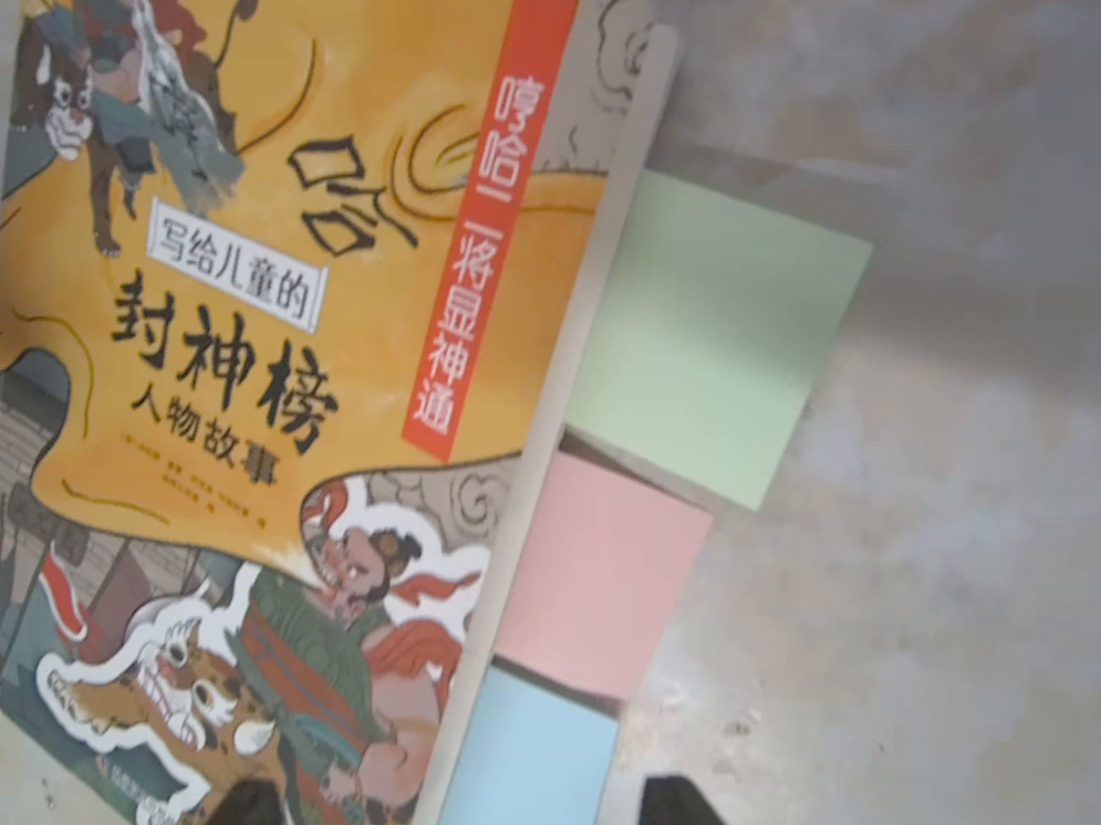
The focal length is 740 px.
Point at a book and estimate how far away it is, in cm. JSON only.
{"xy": [232, 376], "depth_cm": 19.1}
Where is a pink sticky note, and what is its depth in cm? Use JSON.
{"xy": [602, 581], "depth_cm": 17.4}
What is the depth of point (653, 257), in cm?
15.7
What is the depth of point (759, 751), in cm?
16.9
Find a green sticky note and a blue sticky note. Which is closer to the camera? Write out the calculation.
Green sticky note: at (717, 338), depth ≈ 15.6 cm
Blue sticky note: at (528, 777), depth ≈ 18.9 cm
Compare the depths: 15.6 < 18.9
Closer to the camera: green sticky note
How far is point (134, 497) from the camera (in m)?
0.210
